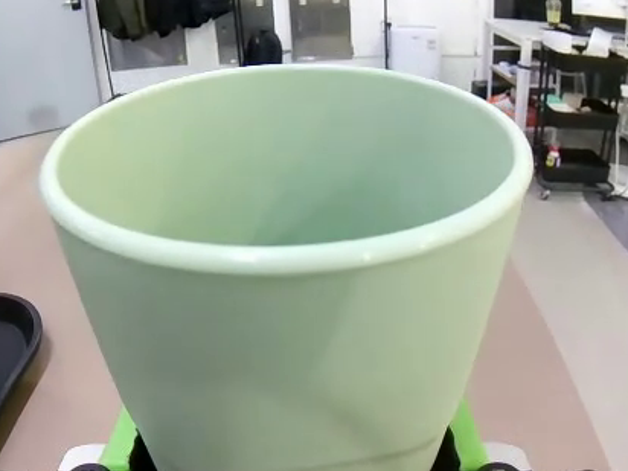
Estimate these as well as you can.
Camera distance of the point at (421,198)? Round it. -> approx. 11 cm
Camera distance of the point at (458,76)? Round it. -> approx. 380 cm
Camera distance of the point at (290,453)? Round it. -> approx. 8 cm
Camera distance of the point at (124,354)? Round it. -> approx. 8 cm
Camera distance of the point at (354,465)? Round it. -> approx. 9 cm
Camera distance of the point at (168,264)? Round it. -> approx. 6 cm
